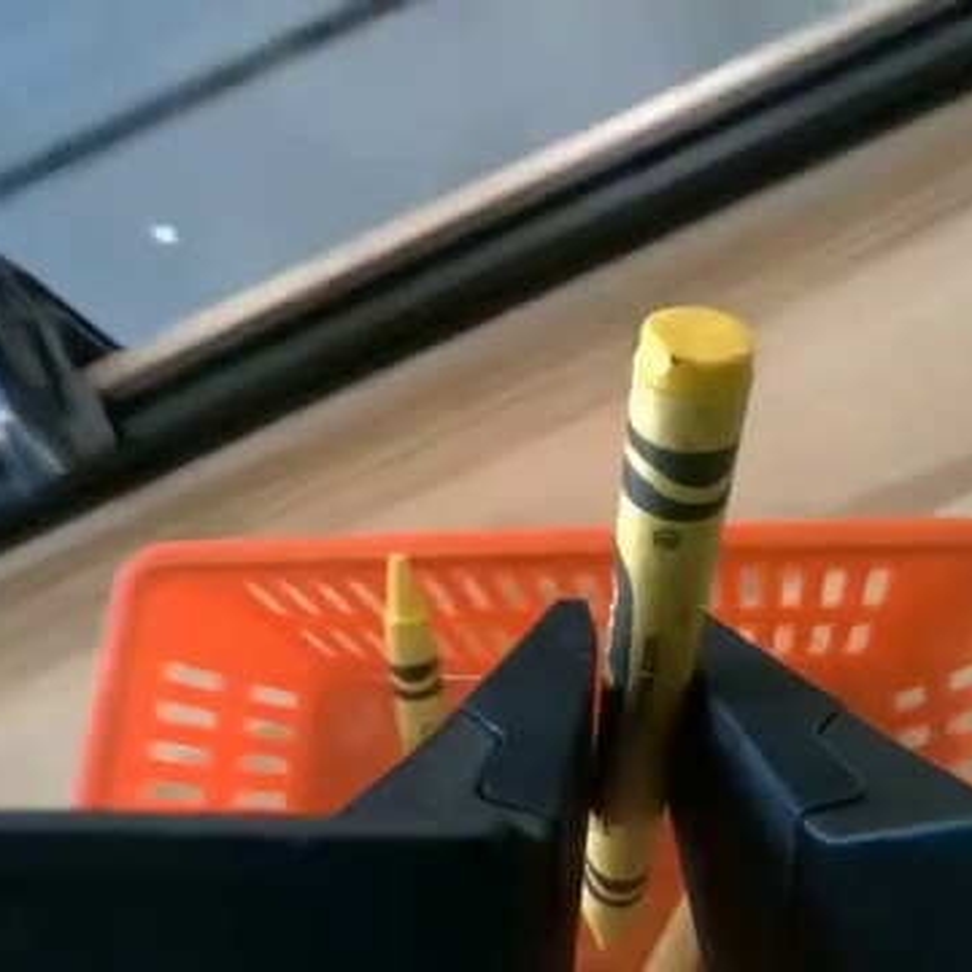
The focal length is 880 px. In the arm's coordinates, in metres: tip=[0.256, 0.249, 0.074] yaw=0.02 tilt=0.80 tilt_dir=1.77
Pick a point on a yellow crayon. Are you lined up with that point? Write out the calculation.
Yellow crayon: pixel (670, 463)
Where the gripper would land if it went straight down: (631, 646)
Offset right in the picture ≈ 0.007 m
Offset up in the picture ≈ 0.002 m
Picture right, in the arm's axes = (cos(yaw), sin(yaw)) = (cos(0.02), sin(0.02)) = (1.000, 0.020)
Picture up, in the arm's axes = (-sin(yaw), cos(yaw)) = (-0.020, 1.000)
Move = offset right * picture right + offset up * picture up = 0.007 * (1.000, 0.020) + 0.002 * (-0.020, 1.000) = (0.007, 0.002) m
New position = tip + move = (0.256, 0.249) + (0.007, 0.002) = (0.263, 0.251) m
Length of the move = sqrt(0.007^2 + 0.002^2) = 0.007 m
Lined up (within 0.02 m)? 0.007 < 0.02, so yes
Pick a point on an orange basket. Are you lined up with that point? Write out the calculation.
Orange basket: pixel (225, 673)
Where the gripper would land if it went straight down: (631, 646)
Offset right in the picture ≈ -0.085 m
Offset up in the picture ≈ 0.012 m (measured parallel to the ground, though from here the point appears below the landing spot)
Picture right, in the arm's axes = (cos(yaw), sin(yaw)) = (cos(0.02), sin(0.02)) = (1.000, 0.020)
Picture up, in the arm's axes = (-sin(yaw), cos(yaw)) = (-0.020, 1.000)
Move = offset right * picture right + offset up * picture up = -0.085 * (1.000, 0.020) + 0.012 * (-0.020, 1.000) = (-0.085, 0.010) m
New position = tip + move = (0.256, 0.249) + (-0.085, 0.010) = (0.171, 0.259) m
Length of the move = sqrt((-0.085)^2 + 0.010^2) = 0.086 m
Lined up (within 0.02 m)? 0.086 >= 0.02, so no
